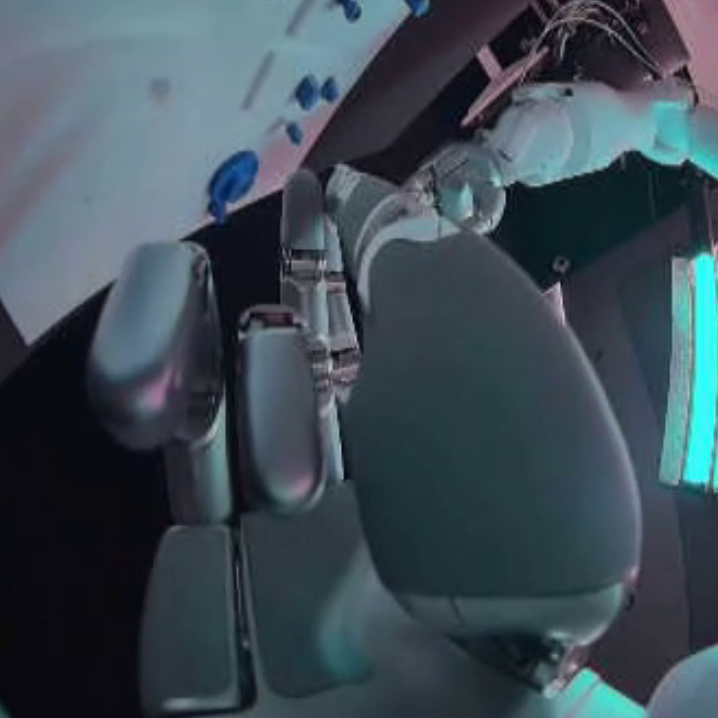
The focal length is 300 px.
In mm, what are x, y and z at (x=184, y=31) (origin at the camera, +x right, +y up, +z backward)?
(-104, 139, -105)

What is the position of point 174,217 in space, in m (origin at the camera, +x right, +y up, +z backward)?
(-0.194, 0.108, -0.255)

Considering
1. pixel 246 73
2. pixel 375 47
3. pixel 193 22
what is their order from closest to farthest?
1. pixel 193 22
2. pixel 246 73
3. pixel 375 47

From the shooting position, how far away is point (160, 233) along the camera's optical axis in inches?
10.03

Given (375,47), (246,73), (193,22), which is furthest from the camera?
(375,47)

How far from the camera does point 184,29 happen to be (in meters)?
0.10

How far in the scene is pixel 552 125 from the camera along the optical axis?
263 mm

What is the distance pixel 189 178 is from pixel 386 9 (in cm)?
22.8

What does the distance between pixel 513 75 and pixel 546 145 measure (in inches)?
52.79

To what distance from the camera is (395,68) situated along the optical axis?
1.114ft

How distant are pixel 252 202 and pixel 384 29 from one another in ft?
0.86

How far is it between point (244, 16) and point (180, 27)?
0.04 m

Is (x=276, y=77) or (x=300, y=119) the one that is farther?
(x=300, y=119)

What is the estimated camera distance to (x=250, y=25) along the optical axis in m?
0.13

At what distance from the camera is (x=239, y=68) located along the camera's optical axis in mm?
161

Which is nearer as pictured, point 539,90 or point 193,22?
point 193,22

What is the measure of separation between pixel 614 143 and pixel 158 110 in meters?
0.53

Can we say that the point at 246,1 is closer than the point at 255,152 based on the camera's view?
Yes

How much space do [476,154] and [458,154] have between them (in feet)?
0.07

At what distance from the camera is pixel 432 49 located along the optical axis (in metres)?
0.35

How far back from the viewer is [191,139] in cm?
18.5

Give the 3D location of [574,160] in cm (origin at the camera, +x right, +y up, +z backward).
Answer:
(28.9, 20.6, -28.5)

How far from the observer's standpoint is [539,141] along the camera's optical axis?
0.27 m
